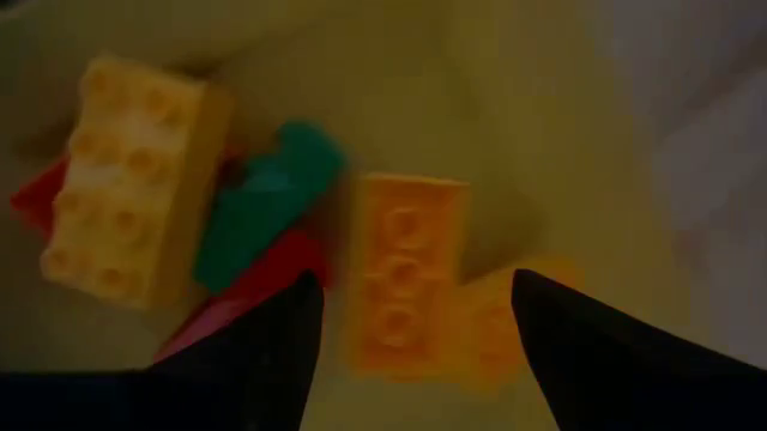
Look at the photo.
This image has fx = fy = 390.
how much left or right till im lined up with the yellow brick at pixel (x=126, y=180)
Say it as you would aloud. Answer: left by eight centimetres
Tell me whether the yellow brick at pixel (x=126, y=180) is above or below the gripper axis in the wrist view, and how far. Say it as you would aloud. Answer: up by three centimetres
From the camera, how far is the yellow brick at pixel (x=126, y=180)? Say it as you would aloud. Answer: ten centimetres
